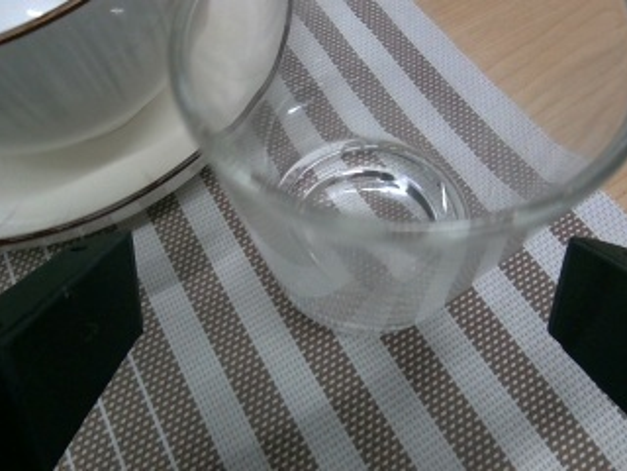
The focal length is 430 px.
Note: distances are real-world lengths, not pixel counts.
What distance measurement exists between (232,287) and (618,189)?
13.7 centimetres

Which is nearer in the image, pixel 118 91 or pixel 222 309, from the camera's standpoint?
pixel 118 91

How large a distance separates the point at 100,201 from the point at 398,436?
0.12 m

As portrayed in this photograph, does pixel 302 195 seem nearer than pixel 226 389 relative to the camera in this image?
No

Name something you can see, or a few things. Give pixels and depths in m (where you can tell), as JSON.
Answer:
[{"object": "striped placemat", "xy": [214, 391], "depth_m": 0.126}, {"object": "white bowl", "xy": [8, 79], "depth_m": 0.092}, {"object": "clear empty glass", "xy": [381, 244]}]

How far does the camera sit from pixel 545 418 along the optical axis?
12.0 centimetres

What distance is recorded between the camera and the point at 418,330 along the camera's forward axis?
0.13 meters

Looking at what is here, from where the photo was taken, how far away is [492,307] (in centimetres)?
13.3

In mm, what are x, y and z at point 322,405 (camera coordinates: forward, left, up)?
(123, -2, -49)

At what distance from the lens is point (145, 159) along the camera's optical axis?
0.488 ft

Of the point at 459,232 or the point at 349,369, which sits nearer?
the point at 459,232

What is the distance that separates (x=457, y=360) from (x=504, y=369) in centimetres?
1.4

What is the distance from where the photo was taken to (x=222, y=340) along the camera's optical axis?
0.432 ft

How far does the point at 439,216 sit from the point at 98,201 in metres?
0.12

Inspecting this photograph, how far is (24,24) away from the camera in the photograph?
0.09 m

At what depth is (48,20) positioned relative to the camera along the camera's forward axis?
0.09 meters

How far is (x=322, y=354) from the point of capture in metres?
0.13

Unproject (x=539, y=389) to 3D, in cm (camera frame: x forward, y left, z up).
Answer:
(12.3, -6.5, -4.5)
